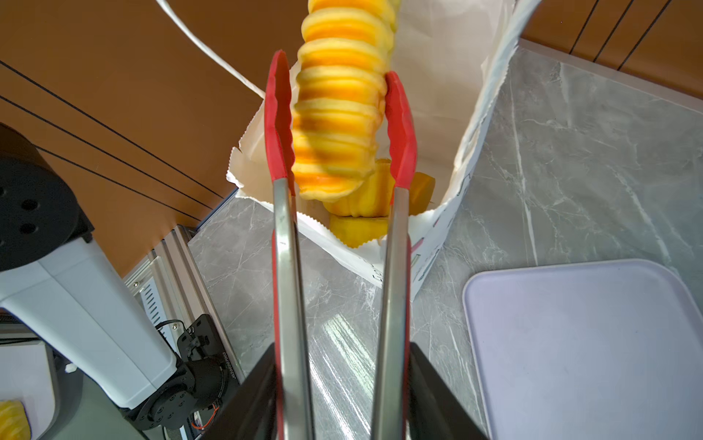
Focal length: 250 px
lateral/vertical alignment correction for the ridged loaf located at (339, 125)
[centimetres] A rough figure will do.
0 to the left and 7 up
If we only count the gripper's forward direction, how far is the ridged loaf from the fingertips (centimetres)? A rough figure will do.
7
